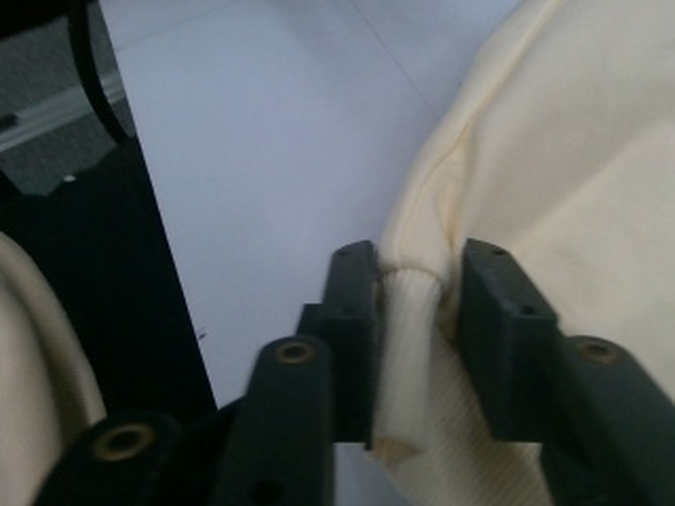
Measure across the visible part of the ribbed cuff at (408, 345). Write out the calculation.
Actual size: about 3.4 cm
Endpoints: (401, 459), (413, 270)
Apparent size = sqrt((413 - 401)^2 + (459 - 270)^2) = 189 px
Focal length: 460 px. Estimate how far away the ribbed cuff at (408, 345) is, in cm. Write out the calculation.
Distance = focal length * actual size / apparent size = 460 * 3.4 / 189 = 8.3 cm
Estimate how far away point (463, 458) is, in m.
0.088
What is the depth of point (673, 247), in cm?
11.4
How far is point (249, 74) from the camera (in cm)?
19.7
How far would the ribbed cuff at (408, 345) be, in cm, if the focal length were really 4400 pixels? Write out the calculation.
Distance = focal length * actual size / apparent size = 4400 * 3.4 / 189 = 79.2 cm
